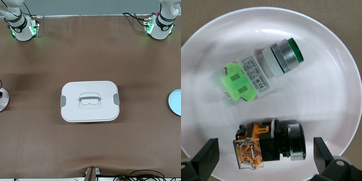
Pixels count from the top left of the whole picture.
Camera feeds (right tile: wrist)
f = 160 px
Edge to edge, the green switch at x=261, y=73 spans 1.4 inches.
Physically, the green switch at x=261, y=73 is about 2.7 inches in length.
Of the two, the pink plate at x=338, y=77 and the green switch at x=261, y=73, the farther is the pink plate.
